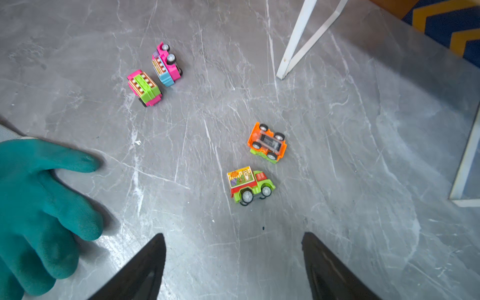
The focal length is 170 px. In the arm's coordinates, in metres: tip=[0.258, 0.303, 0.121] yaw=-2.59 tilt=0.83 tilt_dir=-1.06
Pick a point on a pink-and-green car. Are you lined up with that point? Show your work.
Pink-and-green car: pixel (144, 87)
Going straight down, the gripper lands at: (228, 226)
Offset right in the picture ≈ -0.108 m
Offset up in the picture ≈ 0.153 m
Picture right, in the arm's axes = (cos(yaw), sin(yaw)) = (cos(-2.59), sin(-2.59)) = (-0.852, -0.524)
Picture up, in the arm's axes = (-sin(yaw), cos(yaw)) = (0.524, -0.852)
Move = offset right × picture right + offset up × picture up = -0.108 × (-0.852, -0.524) + 0.153 × (0.524, -0.852) = (0.172, -0.074) m
New position = tip + move = (0.258, 0.303) + (0.172, -0.074) = (0.430, 0.229) m
Length of the move = √(0.172² + (-0.074)²) = 0.187 m
Lined up (within 0.02 m)? 0.187 ≥ 0.02, so no
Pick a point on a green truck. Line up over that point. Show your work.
Green truck: pixel (249, 185)
Going straight down, the gripper lands at: (228, 226)
Offset right in the picture ≈ 0.022 m
Offset up in the picture ≈ 0.040 m
Picture right, in the arm's axes = (cos(yaw), sin(yaw)) = (cos(-2.59), sin(-2.59)) = (-0.852, -0.524)
Picture up, in the arm's axes = (-sin(yaw), cos(yaw)) = (0.524, -0.852)
Move = offset right × picture right + offset up × picture up = 0.022 × (-0.852, -0.524) + 0.040 × (0.524, -0.852) = (0.002, -0.046) m
New position = tip + move = (0.258, 0.303) + (0.002, -0.046) = (0.260, 0.257) m
Length of the move = √(0.002² + (-0.046)²) = 0.046 m
Lined up before the move (within 0.02 m)? 0.046 ≥ 0.02, so no
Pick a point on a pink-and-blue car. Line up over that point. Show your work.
Pink-and-blue car: pixel (167, 65)
Going straight down, the gripper lands at: (228, 226)
Offset right in the picture ≈ -0.086 m
Offset up in the picture ≈ 0.194 m
Picture right, in the arm's axes = (cos(yaw), sin(yaw)) = (cos(-2.59), sin(-2.59)) = (-0.852, -0.524)
Picture up, in the arm's axes = (-sin(yaw), cos(yaw)) = (0.524, -0.852)
Move = offset right × picture right + offset up × picture up = -0.086 × (-0.852, -0.524) + 0.194 × (0.524, -0.852) = (0.175, -0.120) m
New position = tip + move = (0.258, 0.303) + (0.175, -0.120) = (0.433, 0.183) m
Length of the move = √(0.175² + (-0.120)²) = 0.212 m
Lined up before the move (within 0.02 m)? 0.212 ≥ 0.02, so no
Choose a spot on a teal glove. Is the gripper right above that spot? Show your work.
Teal glove: pixel (39, 207)
Going straight down, the gripper lands at: (228, 226)
Offset right in the picture ≈ -0.203 m
Offset up in the picture ≈ 0.019 m
Picture right, in the arm's axes = (cos(yaw), sin(yaw)) = (cos(-2.59), sin(-2.59)) = (-0.852, -0.524)
Picture up, in the arm's axes = (-sin(yaw), cos(yaw)) = (0.524, -0.852)
Move = offset right × picture right + offset up × picture up = -0.203 × (-0.852, -0.524) + 0.019 × (0.524, -0.852) = (0.183, 0.090) m
New position = tip + move = (0.258, 0.303) + (0.183, 0.090) = (0.441, 0.393) m
Length of the move = √(0.183² + 0.090²) = 0.204 m
Lined up (within 0.02 m)? 0.204 ≥ 0.02, so no
